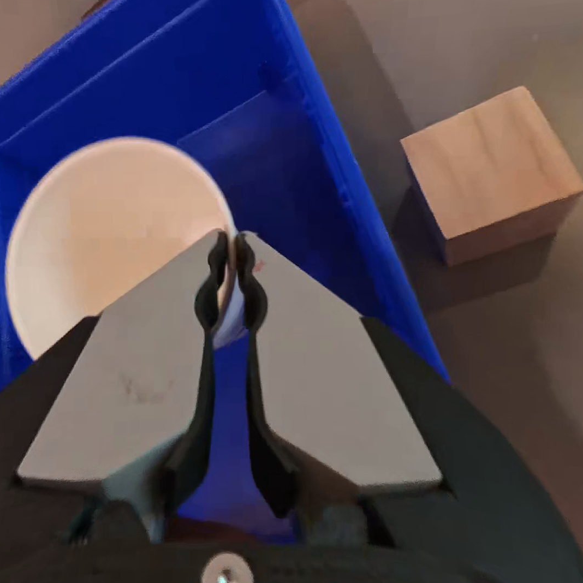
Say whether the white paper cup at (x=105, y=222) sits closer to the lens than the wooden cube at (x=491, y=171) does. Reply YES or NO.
YES
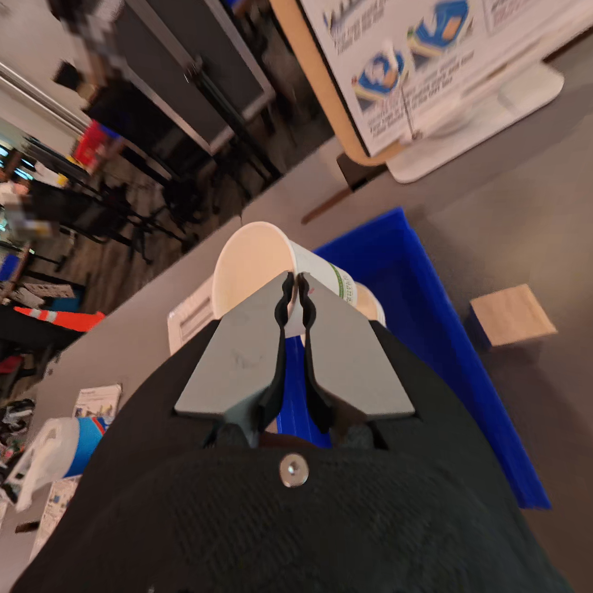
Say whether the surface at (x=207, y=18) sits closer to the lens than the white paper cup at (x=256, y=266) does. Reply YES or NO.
NO
